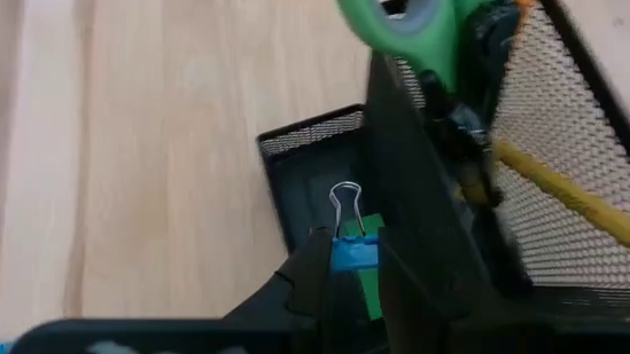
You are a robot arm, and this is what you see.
Input: How far back from the lens is the spot at column 199, row 105? Use a full sentence.
Output: The spot at column 199, row 105 is at a depth of 220 millimeters.
Input: What distance is the blue binder clip at pixel column 351, row 252 from the camera at? Use a full sentence.
Output: The photo places the blue binder clip at pixel column 351, row 252 at a depth of 104 millimeters.
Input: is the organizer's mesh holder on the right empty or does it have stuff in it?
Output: It has stuff in it.
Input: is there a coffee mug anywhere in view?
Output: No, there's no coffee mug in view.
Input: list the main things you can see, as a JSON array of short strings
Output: ["black mesh desk organizer", "blue binder clip", "green item in the small compartment", "green handle with grey inner ring", "yellow stick-like item", "black gripper fingers", "light wood surface"]
